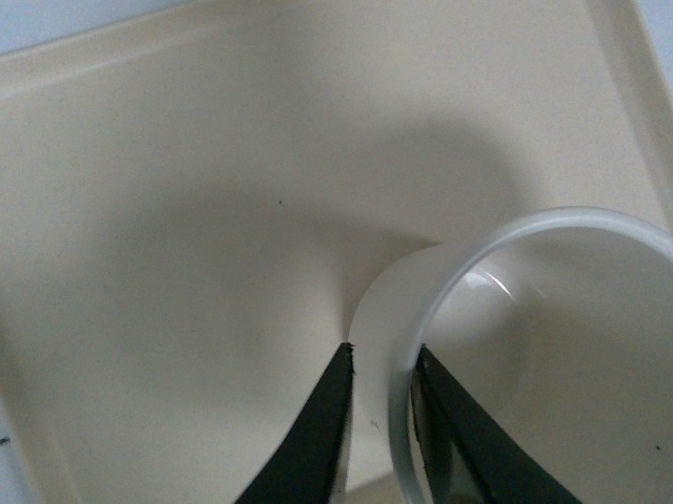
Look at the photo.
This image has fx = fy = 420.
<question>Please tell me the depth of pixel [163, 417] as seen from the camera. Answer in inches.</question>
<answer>around 6.0 inches</answer>
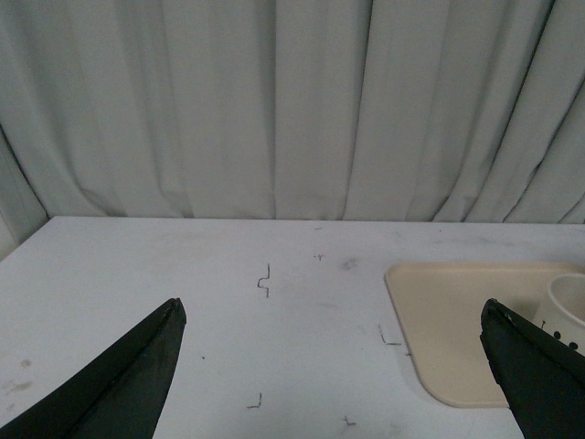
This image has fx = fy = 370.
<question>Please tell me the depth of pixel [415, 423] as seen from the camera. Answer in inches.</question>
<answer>around 13.1 inches</answer>
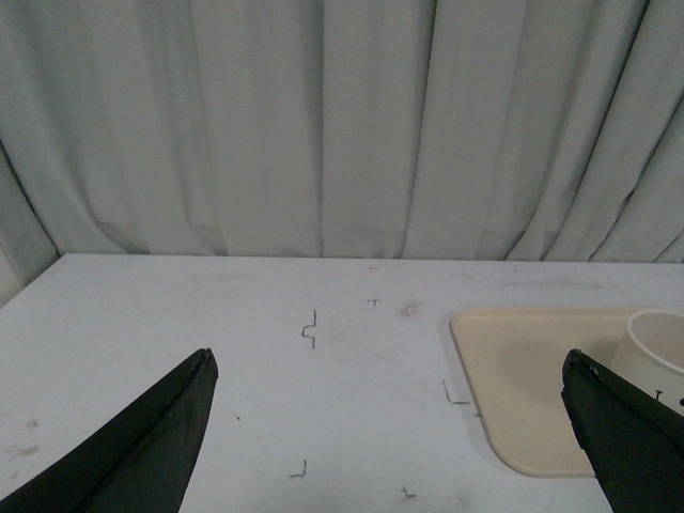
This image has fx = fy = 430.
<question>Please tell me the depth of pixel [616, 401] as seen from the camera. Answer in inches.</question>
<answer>around 3.2 inches</answer>
